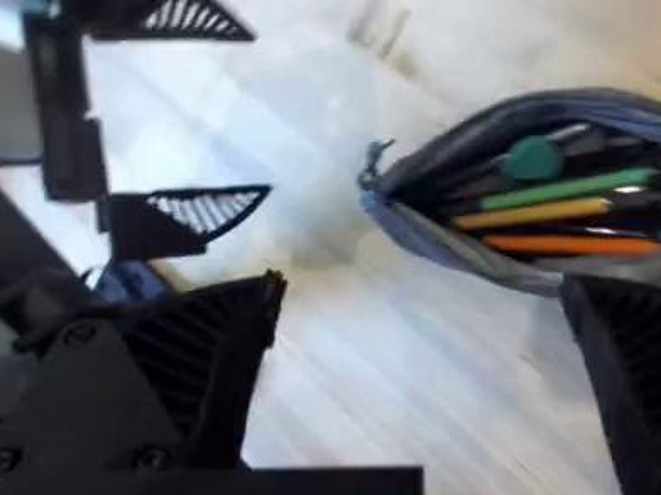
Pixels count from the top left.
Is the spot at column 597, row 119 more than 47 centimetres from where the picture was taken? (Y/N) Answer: N.
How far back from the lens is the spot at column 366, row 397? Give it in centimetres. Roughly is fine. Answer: About 51 centimetres.
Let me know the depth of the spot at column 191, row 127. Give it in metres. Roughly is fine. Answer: About 0.62 metres.
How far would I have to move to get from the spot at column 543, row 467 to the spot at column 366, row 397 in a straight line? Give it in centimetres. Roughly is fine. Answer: About 15 centimetres.
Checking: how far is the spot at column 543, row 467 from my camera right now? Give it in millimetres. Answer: About 425 millimetres.
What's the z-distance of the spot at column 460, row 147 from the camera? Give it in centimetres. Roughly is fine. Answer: About 39 centimetres.
